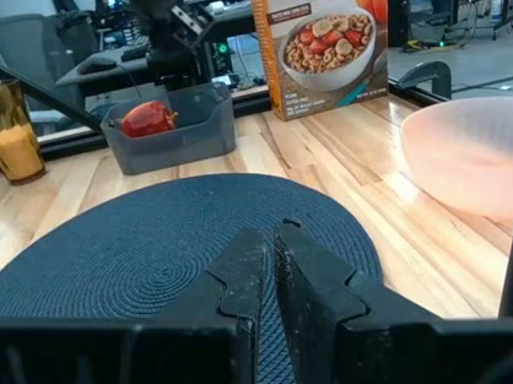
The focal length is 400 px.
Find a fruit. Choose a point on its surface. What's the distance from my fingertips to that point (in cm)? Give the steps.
Where the fingertips would meet: pixel (271, 234), depth ≈ 10.9 cm
Fruit: pixel (151, 119), depth ≈ 62.3 cm
Ahead = object depth − fingertip depth = 62.3 − 10.9 = 51.4 cm
Right of the fingertips ≈ -13.9 cm
Down from the fingertips ≈ -9.4 cm
Straight-line distance = √(ahead² + right² + down²) = √(51.4² + (-13.9)² + (-9.4)²) = 54.1 cm
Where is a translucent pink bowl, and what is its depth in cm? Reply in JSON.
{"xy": [473, 139], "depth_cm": 45.5}
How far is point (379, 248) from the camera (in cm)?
35.0
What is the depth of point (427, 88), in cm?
68.2
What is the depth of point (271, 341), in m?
0.276
